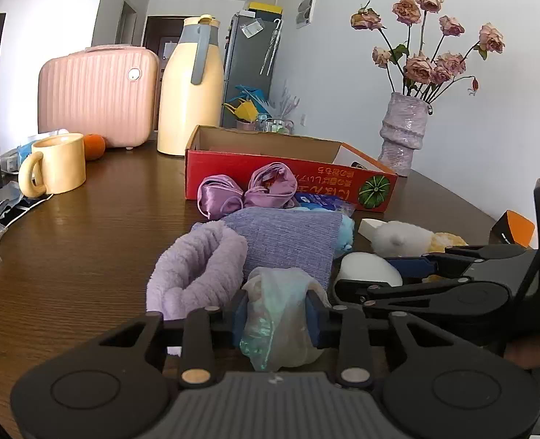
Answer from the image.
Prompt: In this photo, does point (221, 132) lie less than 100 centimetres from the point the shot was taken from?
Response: Yes

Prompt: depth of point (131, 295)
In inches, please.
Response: Roughly 7.7 inches

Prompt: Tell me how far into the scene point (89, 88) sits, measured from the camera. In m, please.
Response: Roughly 0.449 metres

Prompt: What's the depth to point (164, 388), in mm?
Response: Roughly 50 millimetres

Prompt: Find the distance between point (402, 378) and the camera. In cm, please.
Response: Roughly 5.1 centimetres

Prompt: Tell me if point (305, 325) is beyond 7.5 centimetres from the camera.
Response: Yes

